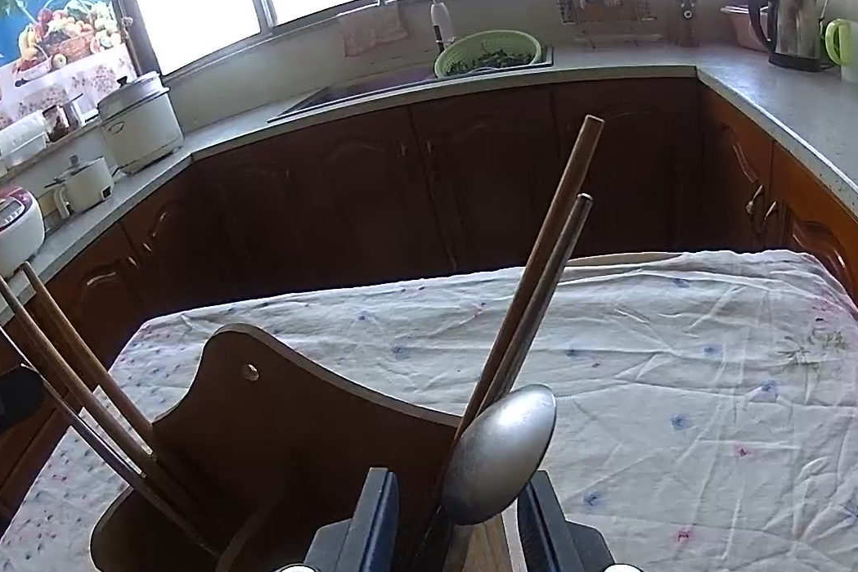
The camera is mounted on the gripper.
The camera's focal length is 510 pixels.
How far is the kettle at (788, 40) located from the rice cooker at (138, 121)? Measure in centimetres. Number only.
192.4

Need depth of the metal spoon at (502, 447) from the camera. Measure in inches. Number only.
4.1

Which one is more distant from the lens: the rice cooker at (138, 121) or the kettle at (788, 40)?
rice cooker

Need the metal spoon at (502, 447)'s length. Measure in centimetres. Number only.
3.6

